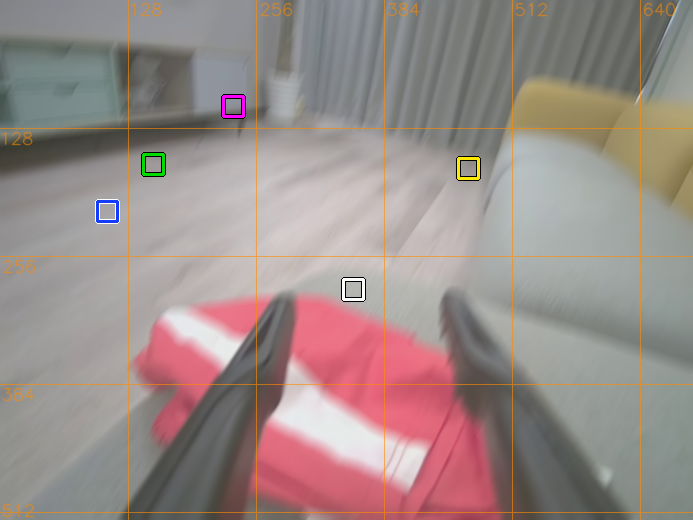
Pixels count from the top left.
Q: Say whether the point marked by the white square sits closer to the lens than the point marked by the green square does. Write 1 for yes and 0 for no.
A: 1
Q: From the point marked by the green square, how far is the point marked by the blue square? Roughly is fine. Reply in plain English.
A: The real-world distance between the point marked by the green square and the point marked by the blue square is approximately 0.6 m.
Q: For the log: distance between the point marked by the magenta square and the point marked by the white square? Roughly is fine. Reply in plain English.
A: The vector from the point marked by the magenta square to the point marked by the white square has a length of 2.4 m.
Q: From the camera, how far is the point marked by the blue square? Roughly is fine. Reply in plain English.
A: The point marked by the blue square sits 1.3 m from the camera.
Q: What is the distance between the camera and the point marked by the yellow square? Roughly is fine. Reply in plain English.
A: Relative to the camera, the point marked by the yellow square sits at a depth of 2.7 m.
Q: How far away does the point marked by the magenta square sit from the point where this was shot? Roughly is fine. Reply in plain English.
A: The point marked by the magenta square is at a depth of 2.5 m.
